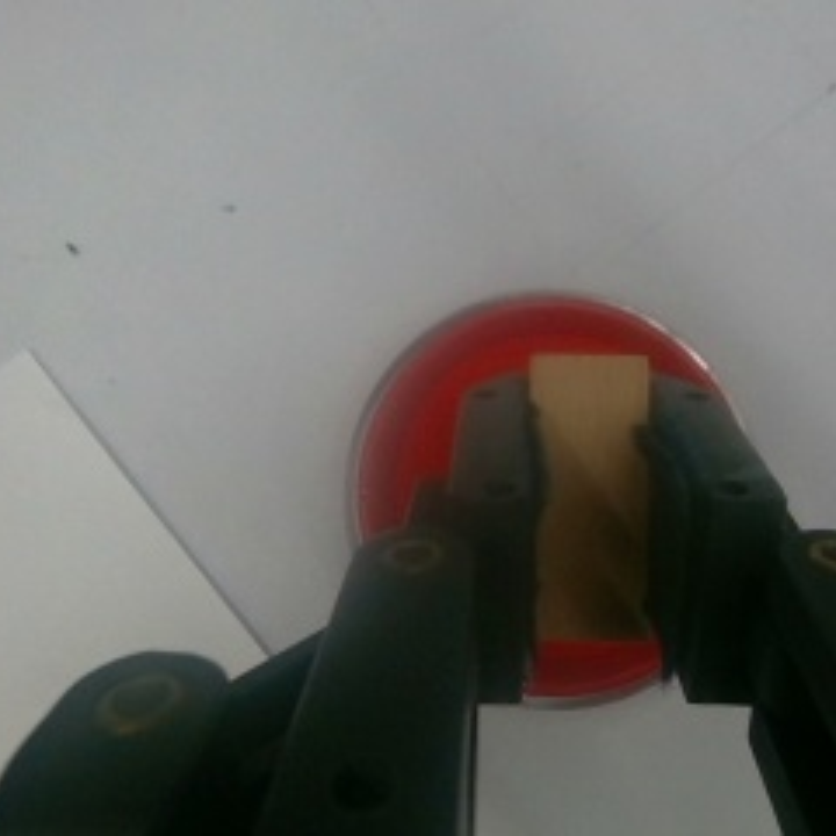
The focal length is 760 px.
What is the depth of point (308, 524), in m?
0.152
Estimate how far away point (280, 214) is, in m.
0.163
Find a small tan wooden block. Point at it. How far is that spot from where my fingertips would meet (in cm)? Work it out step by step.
Where the fingertips would meet: pixel (581, 461), depth ≈ 11.2 cm
Small tan wooden block: pixel (590, 391), depth ≈ 9.5 cm
Forward = object depth − fingertip depth = 9.5 − 11.2 = -1.7 cm
Right of the fingertips ≈ 0.0 cm
Down from the fingertips ≈ -1.0 cm
Distance = √(forward² + right² + down²) = √((-1.7)² + 0.0² + (-1.0)²) = 2.0 cm
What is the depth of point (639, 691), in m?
0.143
